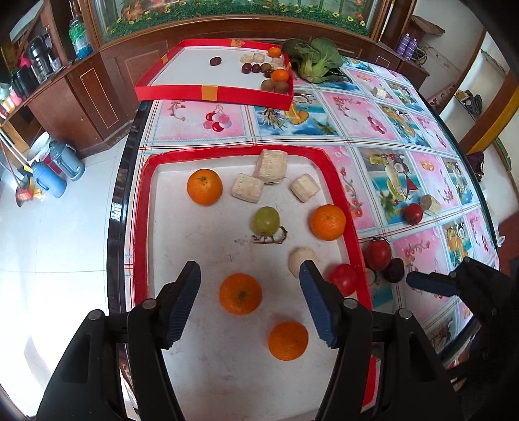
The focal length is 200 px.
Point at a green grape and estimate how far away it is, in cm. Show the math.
Position in the image: (266, 220)
Edges: (250, 221), (280, 221)
Apparent size = 280 - 250 = 30 px
Physical size ≈ 2.7 cm
Distance = focal length * physical size / apparent size = 200 * 2.7 / 30 = 18.0 cm
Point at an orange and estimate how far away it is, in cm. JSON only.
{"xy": [241, 294], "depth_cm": 14.4}
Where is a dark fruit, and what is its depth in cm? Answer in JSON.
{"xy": [393, 270], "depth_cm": 17.3}
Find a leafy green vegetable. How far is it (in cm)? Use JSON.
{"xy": [316, 60], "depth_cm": 28.6}
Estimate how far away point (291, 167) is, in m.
0.233
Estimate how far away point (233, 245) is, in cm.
18.9
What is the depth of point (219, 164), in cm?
22.0
